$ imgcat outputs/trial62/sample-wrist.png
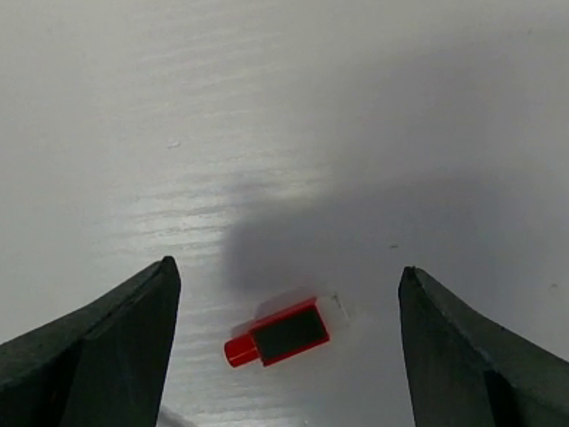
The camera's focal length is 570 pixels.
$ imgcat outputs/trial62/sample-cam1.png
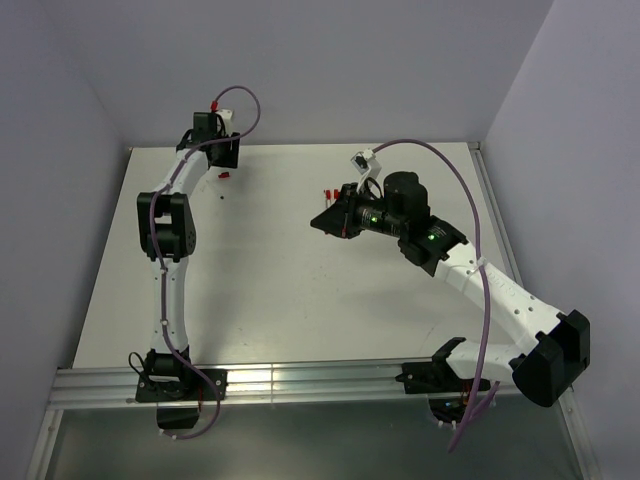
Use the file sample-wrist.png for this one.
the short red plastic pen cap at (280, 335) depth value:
180 mm
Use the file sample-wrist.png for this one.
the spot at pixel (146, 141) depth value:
190 mm
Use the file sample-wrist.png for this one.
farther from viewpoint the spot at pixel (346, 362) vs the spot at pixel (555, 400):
The spot at pixel (346, 362)
